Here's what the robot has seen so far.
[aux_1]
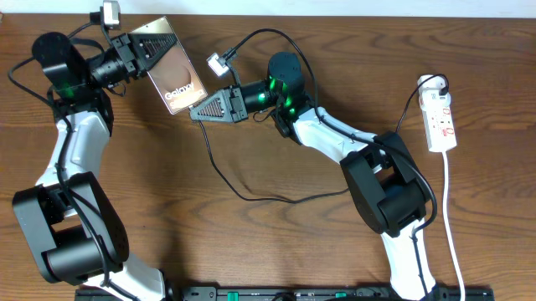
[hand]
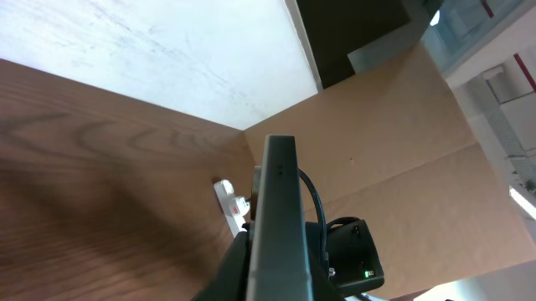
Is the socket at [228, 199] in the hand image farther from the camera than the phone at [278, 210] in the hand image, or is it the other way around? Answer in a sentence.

The socket, it's more distant.

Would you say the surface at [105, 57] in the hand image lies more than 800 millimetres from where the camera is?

No

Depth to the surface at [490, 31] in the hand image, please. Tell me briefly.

1949 millimetres or so.

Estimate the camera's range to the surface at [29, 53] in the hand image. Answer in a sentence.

I'd say 356 millimetres.

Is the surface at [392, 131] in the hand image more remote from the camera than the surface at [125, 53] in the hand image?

Yes

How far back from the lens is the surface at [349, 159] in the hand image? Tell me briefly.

Estimated at 1033 millimetres.

